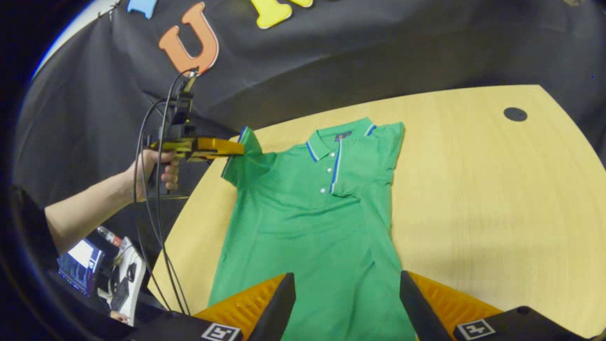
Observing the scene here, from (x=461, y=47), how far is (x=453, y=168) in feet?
1.131

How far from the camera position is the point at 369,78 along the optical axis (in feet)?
1.718

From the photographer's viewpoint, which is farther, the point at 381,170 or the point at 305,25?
the point at 305,25

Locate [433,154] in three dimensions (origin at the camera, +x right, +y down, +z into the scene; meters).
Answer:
(0.228, -0.034, 0.346)

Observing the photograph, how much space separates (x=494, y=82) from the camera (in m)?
0.376

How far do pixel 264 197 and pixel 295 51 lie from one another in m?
0.427

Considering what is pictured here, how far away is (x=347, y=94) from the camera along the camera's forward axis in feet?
1.938

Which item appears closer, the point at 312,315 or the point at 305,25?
the point at 312,315

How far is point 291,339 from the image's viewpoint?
23.3cm

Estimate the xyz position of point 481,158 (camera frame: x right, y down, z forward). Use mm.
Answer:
(290, -26, 282)

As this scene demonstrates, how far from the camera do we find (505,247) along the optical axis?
17.6 cm

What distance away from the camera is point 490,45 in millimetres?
296

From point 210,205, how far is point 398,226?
1.693ft

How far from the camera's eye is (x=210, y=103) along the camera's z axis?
0.782m

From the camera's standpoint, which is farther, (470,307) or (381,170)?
(381,170)

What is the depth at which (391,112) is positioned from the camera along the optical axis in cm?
50.3

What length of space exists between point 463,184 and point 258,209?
1.312ft

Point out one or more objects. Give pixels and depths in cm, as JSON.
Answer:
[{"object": "wooden table", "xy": [509, 202], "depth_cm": 20.9}, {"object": "green polo shirt", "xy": [321, 250], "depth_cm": 32.1}]
